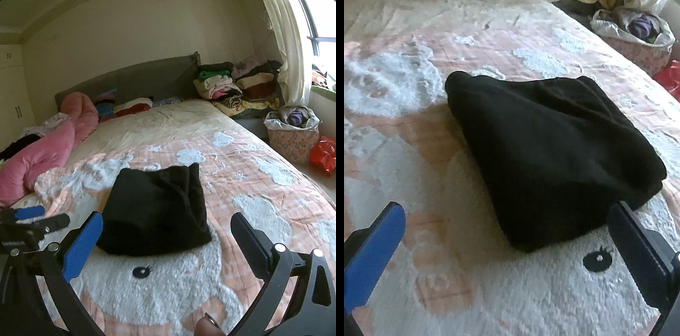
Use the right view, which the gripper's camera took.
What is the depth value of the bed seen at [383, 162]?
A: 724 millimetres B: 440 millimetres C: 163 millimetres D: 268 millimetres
D: 268 millimetres

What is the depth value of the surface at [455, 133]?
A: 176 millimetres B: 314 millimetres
B: 314 millimetres

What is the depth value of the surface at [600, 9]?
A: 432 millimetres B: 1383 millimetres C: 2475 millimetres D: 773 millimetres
B: 1383 millimetres

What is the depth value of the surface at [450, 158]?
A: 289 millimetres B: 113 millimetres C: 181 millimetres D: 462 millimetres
A: 289 millimetres

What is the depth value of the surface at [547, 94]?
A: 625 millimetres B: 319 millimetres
B: 319 millimetres

